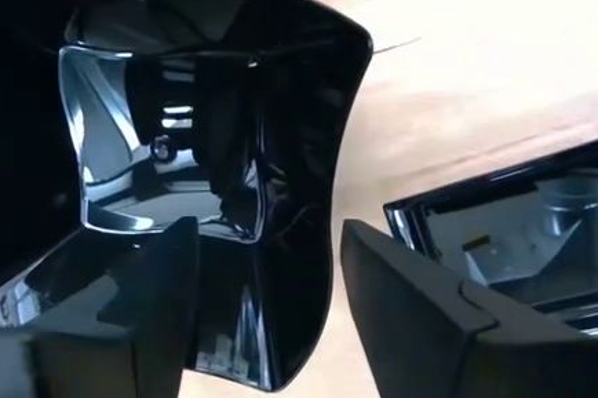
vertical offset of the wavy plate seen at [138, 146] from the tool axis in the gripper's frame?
0.8 inches up
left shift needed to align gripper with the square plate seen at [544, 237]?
No
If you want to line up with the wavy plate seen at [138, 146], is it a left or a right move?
Left
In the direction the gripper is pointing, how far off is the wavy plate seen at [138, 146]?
0.5 inches
